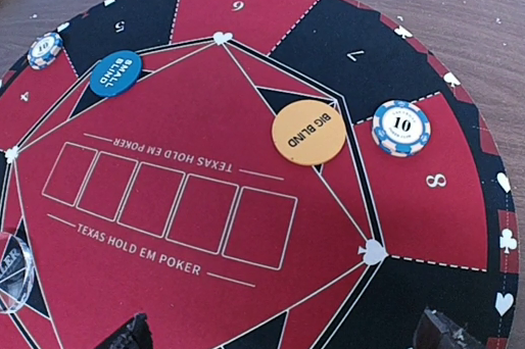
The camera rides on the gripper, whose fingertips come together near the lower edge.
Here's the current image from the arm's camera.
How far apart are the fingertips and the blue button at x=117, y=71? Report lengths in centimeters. Approximately 24.9 cm.
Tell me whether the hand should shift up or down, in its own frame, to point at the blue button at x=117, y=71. Up.
